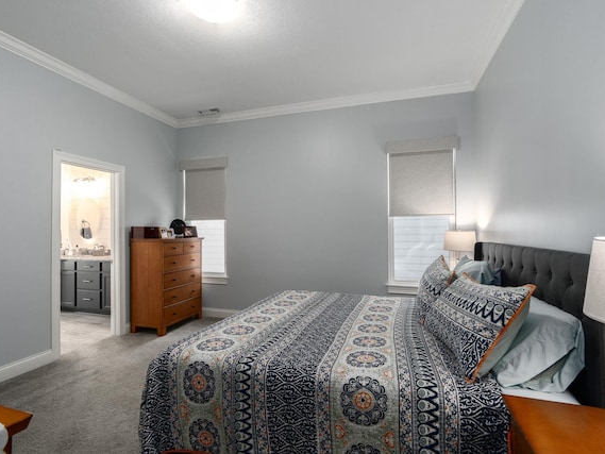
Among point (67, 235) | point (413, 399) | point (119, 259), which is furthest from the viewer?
point (67, 235)

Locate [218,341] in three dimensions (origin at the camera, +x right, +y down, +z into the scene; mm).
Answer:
(-460, 625, 1802)

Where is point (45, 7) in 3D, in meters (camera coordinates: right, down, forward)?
(-1.88, -1.60, 2.38)

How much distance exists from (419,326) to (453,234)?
1.73 meters

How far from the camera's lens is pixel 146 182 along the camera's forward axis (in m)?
4.32

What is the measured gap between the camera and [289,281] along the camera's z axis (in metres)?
4.41

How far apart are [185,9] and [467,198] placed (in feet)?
10.9

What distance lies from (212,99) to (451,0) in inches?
109

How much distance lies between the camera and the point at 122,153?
13.0 feet

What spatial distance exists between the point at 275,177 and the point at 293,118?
2.65ft

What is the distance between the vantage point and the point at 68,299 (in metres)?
5.09

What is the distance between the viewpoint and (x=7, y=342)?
2.75 meters

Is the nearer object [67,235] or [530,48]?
[530,48]

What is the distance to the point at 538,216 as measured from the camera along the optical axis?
206cm

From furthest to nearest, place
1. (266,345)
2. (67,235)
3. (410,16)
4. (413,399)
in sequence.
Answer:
(67,235) → (410,16) → (266,345) → (413,399)

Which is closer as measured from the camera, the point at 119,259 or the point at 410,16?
the point at 410,16

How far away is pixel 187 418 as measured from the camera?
157cm

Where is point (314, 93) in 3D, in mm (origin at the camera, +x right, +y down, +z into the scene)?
(134, -1605, 4000)

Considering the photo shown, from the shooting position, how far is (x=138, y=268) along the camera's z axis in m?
4.02

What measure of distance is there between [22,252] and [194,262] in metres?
1.93

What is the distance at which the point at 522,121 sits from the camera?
2.29 m

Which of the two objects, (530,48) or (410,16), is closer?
(530,48)

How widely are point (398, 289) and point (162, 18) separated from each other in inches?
141
